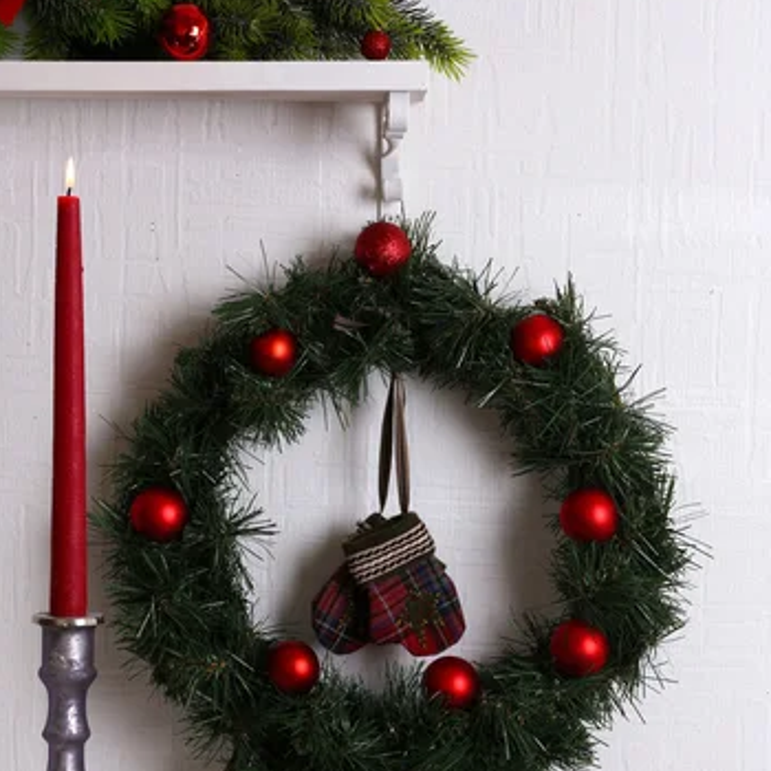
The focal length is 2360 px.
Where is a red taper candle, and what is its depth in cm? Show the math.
Location: (67, 419)
Edge pixels: (67, 613), (71, 159)
Span in pixels = √((71 − 67)² + (613 − 159)²) = 454 px
Actual span ≈ 28.0 cm
Depth = focal length × actual span / span in pixels = 2360 × 28.0 / 454 = 145.6 cm
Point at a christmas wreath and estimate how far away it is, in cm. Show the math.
Location: (419, 703)
Edge pixels: (194, 743), (591, 329)
Span in pixels = √((591 − 194)² + (743 − 329)²) = 574 px
Actual span ≈ 39.2 cm
Depth = focal length × actual span / span in pixels = 2360 × 39.2 / 574 = 161.2 cm
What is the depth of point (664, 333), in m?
1.694
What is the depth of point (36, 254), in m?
1.705
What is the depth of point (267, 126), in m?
1.697
